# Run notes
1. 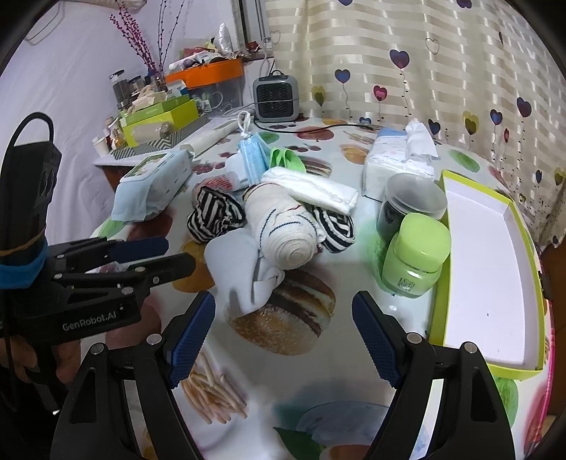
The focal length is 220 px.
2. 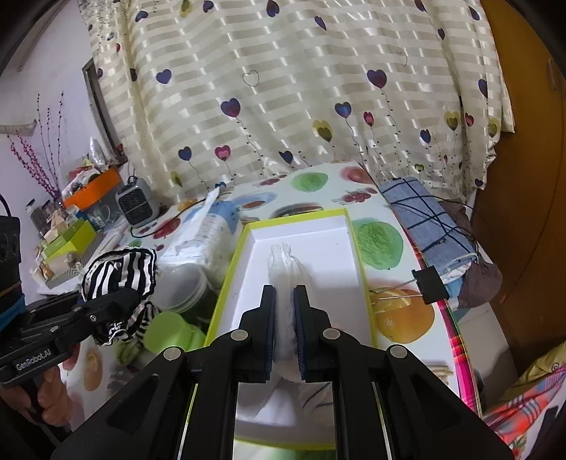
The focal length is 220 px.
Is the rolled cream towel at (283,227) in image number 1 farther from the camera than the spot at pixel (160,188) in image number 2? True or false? False
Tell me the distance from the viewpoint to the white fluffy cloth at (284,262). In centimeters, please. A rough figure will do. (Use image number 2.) 15
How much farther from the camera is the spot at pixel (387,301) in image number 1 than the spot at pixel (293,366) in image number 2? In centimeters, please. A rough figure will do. 8
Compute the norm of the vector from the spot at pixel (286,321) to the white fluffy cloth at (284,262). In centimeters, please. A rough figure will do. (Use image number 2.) 5
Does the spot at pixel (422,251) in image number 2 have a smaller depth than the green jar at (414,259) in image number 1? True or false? False
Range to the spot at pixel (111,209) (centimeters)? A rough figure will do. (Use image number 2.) 69
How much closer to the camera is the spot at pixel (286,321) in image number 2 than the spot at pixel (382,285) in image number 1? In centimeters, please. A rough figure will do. 8
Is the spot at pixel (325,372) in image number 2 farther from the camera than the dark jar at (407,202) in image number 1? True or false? False
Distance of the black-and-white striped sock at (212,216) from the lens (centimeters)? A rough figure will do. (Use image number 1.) 23
